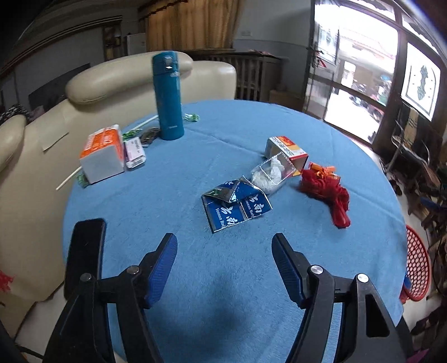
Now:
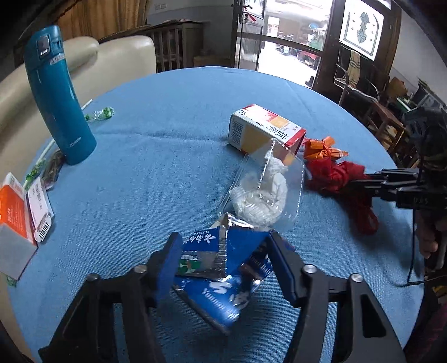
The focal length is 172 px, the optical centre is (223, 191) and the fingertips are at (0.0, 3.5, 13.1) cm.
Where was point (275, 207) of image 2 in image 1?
[270, 181]
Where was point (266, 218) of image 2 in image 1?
[264, 186]
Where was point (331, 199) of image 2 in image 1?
[317, 200]
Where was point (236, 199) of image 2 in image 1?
[253, 174]
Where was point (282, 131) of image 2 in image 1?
[292, 152]
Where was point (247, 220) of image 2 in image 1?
[254, 184]
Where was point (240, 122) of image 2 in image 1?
[271, 143]
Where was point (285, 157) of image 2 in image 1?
[284, 162]
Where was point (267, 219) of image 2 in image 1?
[264, 186]
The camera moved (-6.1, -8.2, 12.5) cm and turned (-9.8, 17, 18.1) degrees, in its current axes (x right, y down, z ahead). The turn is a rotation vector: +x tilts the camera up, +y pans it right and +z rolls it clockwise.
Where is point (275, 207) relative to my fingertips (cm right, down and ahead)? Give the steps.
In image 1: (270, 181)
Lens distortion: small
Without the rotation = (270, 181) rotated by (9.8, -17, -18.1) degrees = (209, 146)
Parallax in x = 209 - 275 = -66 px
Pixels from centre = 209 - 223 = -14 px
Depth = (focal length · move right - pixels from centre · move ahead) / parallax = (172 · (-6.1) - (-14) · 12.5) / (-66) = (-1049.2 - (-175)) / (-66) = -874.2 / (-66) = 13.2 cm
Right of the camera = (x - centre x) · depth / focal length = (275 - 223) · 13.2 / 172 = 4.0 cm
Down from the camera = (y - centre y) · depth / focal length = (207 - 191) · 13.2 / 172 = 1.2 cm
Offset = (right, down, depth) - fingertips = (4.0, 1.2, 13.2) - (0.0, 3.5, 13.1) = (4.0, -2.3, 0.1) cm
Between the fingers? no
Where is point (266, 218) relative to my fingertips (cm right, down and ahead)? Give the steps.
In image 1: (264, 186)
Lens distortion: small
Without the rotation = (264, 186) rotated by (9.8, -17, -18.1) degrees = (205, 152)
Parallax in y = 152 - 218 = -66 px
Pixels from centre = 152 - 191 = -39 px
Depth = (focal length · move down - pixels from centre · move ahead) / parallax = (172 · (-8.2) - (-39) · 12.5) / (-66) = (-1410.4 - (-487.5)) / (-66) = -922.9 / (-66) = 14.0 cm
Right of the camera = (x - centre x) · depth / focal length = (266 - 223) · 14.0 / 172 = 3.5 cm
Down from the camera = (y - centre y) · depth / focal length = (218 - 191) · 14.0 / 172 = 2.2 cm
Offset = (right, down, depth) - fingertips = (3.5, 2.2, 14.0) - (0.0, 3.5, 13.1) = (3.5, -1.3, 0.9) cm
Between the fingers? maybe
